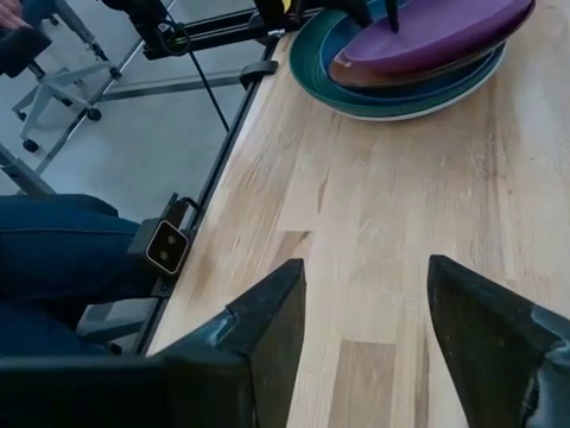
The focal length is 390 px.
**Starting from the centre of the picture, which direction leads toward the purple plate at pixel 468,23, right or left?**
right

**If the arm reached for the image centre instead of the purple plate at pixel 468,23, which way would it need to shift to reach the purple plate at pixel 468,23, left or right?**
right

